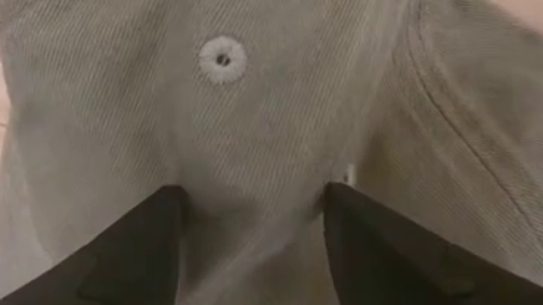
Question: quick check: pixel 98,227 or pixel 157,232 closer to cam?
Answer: Pixel 157,232

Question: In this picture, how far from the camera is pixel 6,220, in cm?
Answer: 16.0 centimeters

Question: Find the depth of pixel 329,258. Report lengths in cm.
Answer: 10.6 centimeters

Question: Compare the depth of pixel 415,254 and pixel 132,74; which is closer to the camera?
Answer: Pixel 415,254

